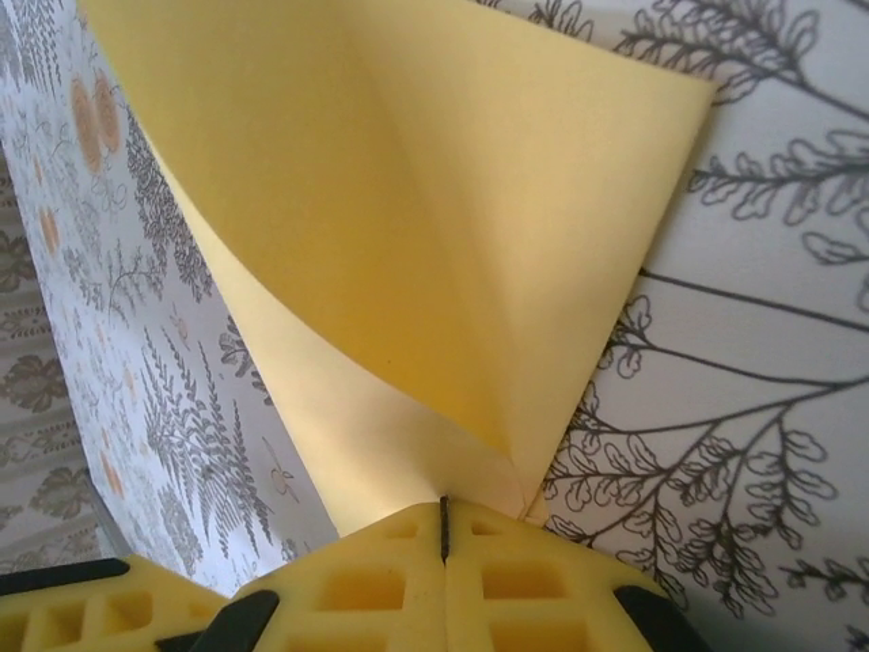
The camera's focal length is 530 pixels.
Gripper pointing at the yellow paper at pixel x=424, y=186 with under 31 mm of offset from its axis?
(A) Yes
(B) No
(B)
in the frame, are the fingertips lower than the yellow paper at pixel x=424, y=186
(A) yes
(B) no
(A)
